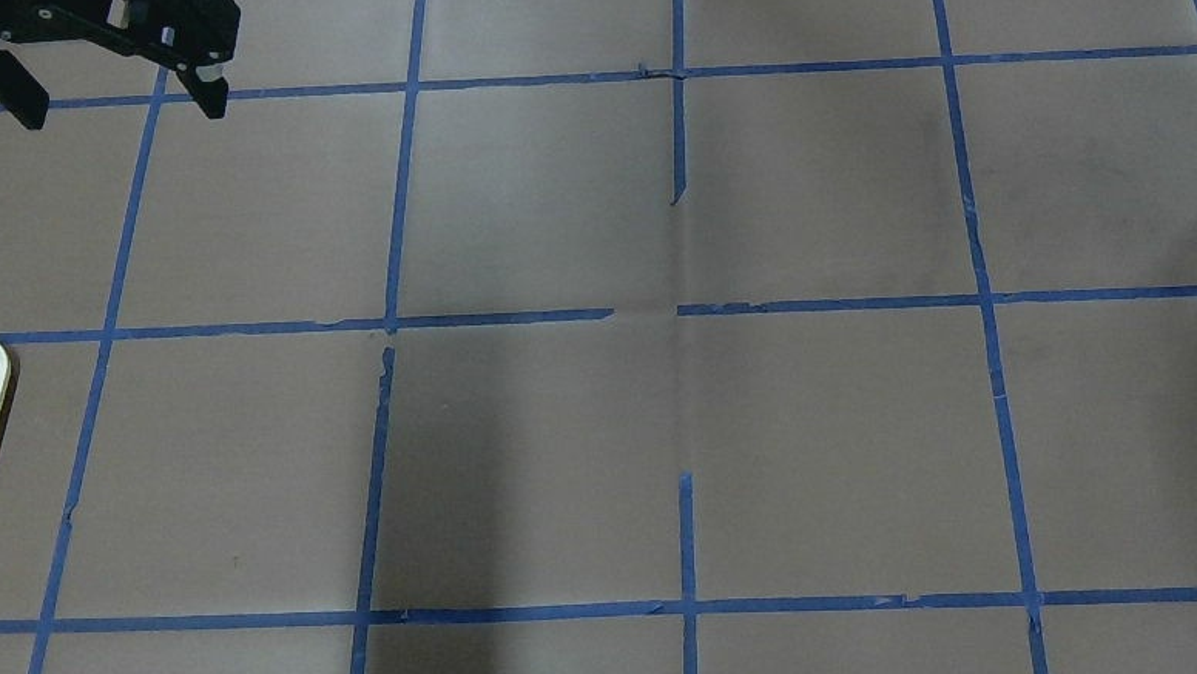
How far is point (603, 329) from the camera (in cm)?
88.0
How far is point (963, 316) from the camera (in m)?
0.867
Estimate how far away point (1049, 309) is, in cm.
86.7
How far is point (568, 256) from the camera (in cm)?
91.0
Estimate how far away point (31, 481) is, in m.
0.858
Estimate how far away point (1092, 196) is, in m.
0.906
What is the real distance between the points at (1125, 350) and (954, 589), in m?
0.240
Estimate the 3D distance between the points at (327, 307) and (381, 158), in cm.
14.9
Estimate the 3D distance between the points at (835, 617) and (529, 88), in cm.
53.6
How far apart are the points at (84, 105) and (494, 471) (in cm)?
54.5
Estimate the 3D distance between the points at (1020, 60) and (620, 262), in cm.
40.4
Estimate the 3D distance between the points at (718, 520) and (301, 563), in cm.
31.6
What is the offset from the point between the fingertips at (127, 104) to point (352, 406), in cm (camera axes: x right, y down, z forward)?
1.7, 17.4, 33.2
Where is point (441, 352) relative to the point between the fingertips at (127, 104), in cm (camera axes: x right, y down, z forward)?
8.7, 13.1, 34.5
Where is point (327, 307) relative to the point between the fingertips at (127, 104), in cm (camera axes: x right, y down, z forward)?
-1.3, 9.4, 36.8
